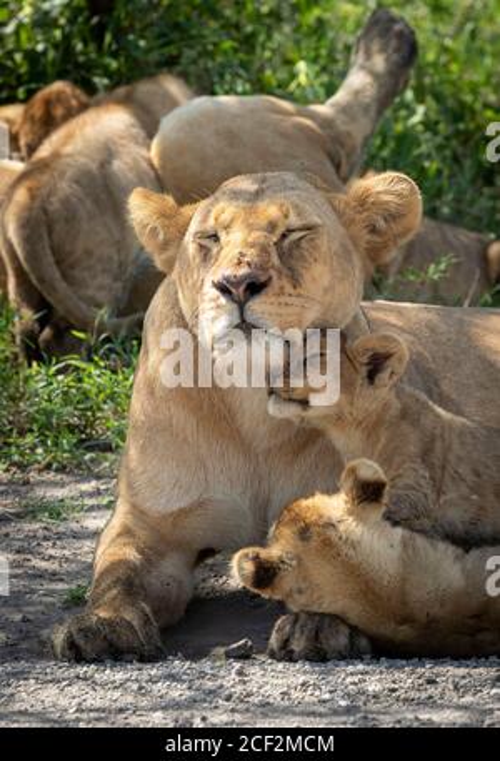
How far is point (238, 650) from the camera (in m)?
9.437
